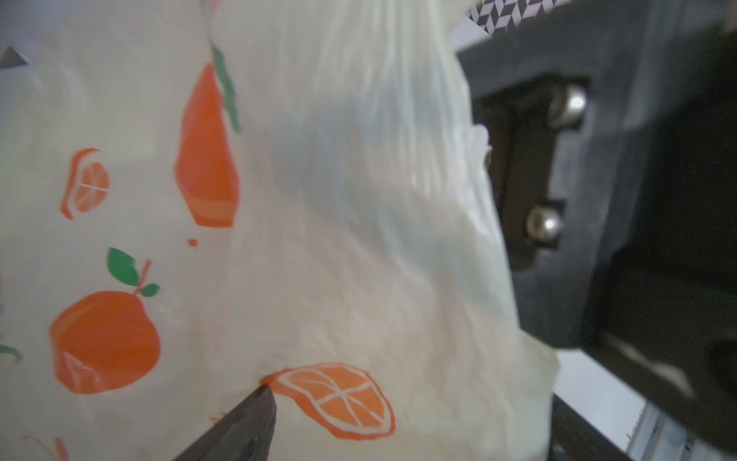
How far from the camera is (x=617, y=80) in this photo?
43 mm

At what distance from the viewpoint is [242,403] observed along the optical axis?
0.08m

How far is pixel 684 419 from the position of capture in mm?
42

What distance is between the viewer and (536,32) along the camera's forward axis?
4.5cm

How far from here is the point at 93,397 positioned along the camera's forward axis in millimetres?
129

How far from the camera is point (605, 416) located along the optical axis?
0.25 metres

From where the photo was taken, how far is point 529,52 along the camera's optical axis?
4.6cm

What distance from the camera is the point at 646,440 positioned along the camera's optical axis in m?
0.25

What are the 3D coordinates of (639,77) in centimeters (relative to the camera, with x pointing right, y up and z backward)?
(4.0, 2.7, -4.2)

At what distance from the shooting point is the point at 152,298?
13.3 centimetres
